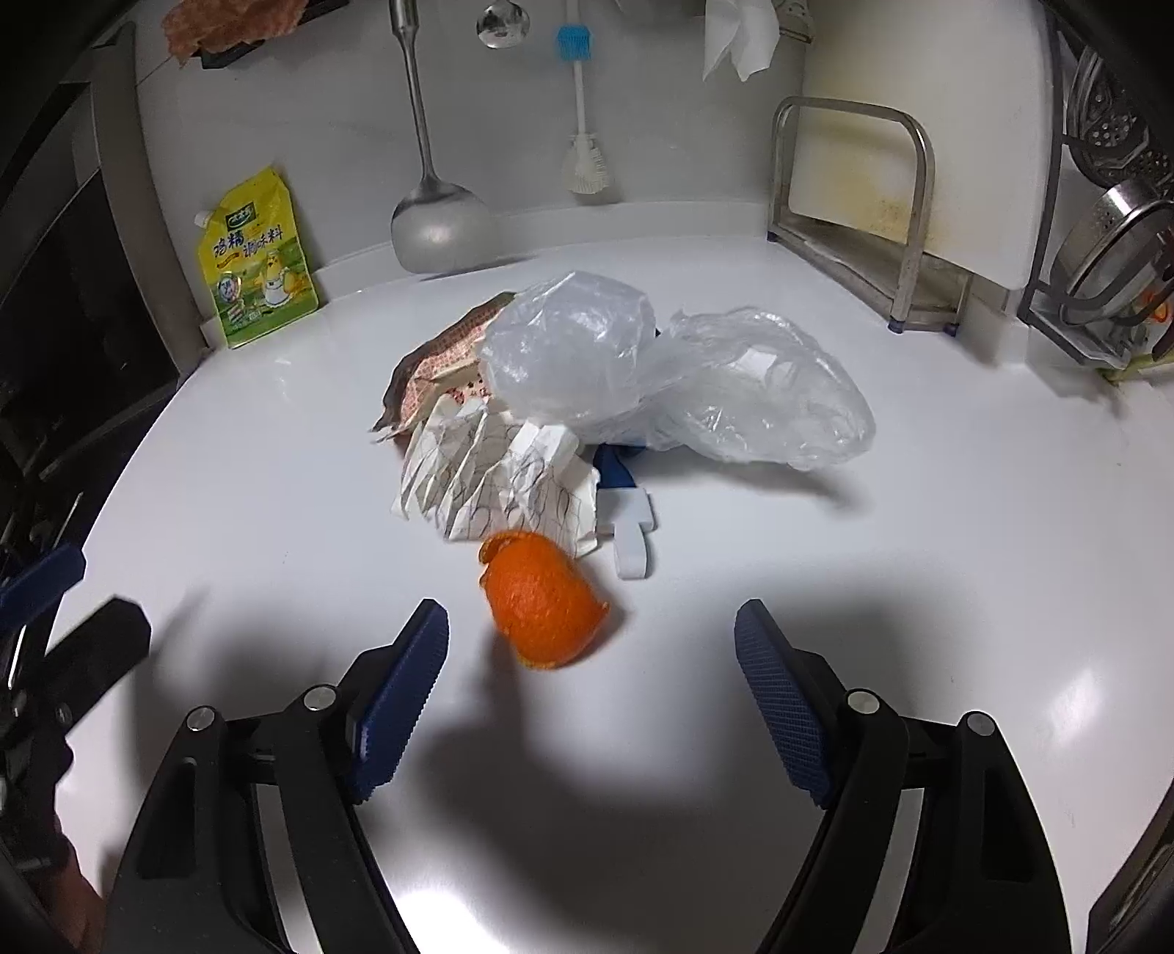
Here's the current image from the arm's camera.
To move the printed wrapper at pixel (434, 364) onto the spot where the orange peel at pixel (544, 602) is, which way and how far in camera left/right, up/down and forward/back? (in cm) 5.6cm to the right, 8.8cm down, 6.6cm back
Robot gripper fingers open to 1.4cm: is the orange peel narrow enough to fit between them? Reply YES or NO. NO
